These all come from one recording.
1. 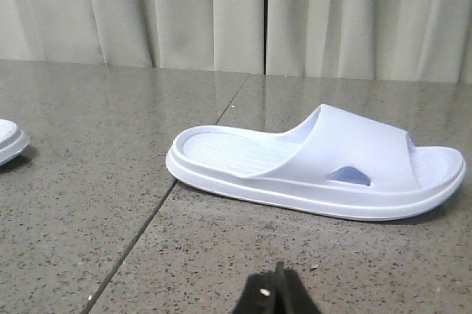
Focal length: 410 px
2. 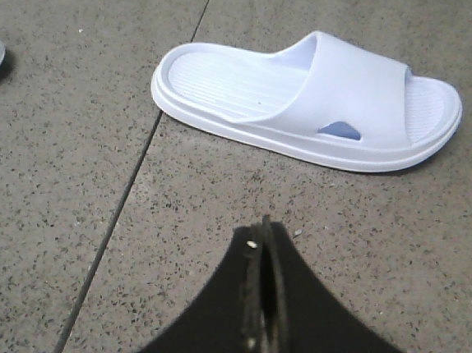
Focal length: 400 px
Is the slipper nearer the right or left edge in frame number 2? right
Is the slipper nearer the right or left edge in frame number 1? right
